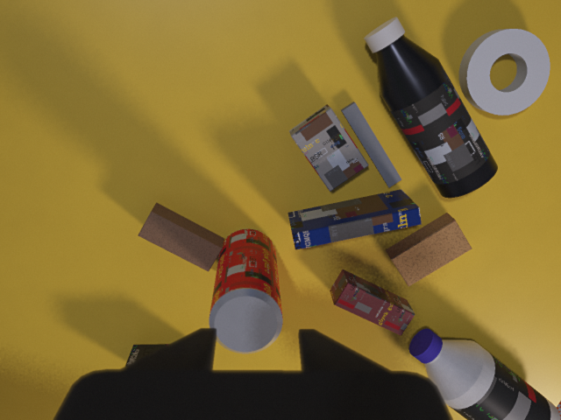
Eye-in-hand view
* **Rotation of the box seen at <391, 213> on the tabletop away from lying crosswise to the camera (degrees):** 11
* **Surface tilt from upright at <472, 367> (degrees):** 42
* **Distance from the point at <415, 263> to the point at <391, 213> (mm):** 77
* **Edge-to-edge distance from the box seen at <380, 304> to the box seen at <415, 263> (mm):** 19
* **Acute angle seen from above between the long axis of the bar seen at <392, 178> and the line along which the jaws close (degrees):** 55
